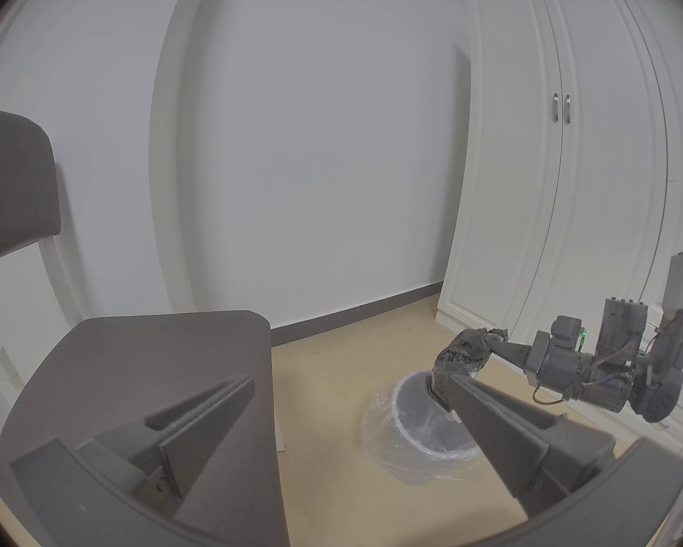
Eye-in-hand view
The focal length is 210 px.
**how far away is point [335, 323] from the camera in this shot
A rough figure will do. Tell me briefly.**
Depth: 992 millimetres.

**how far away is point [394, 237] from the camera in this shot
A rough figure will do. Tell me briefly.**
Depth: 1003 millimetres.

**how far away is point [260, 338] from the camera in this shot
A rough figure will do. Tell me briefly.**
Depth: 266 millimetres.

